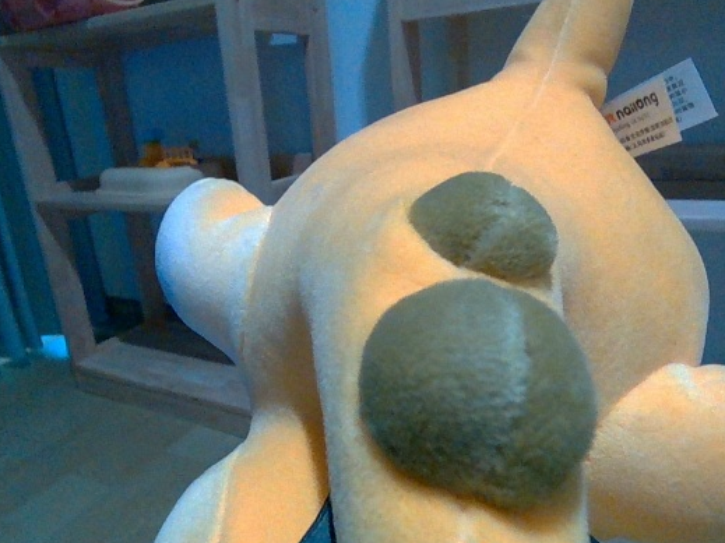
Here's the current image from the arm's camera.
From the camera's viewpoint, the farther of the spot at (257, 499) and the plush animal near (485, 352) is the spot at (257, 499).
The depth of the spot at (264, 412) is 0.126 metres.
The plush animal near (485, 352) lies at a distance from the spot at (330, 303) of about 0.027 metres.
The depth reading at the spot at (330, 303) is 0.078 metres.
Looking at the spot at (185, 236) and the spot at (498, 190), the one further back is the spot at (185, 236).
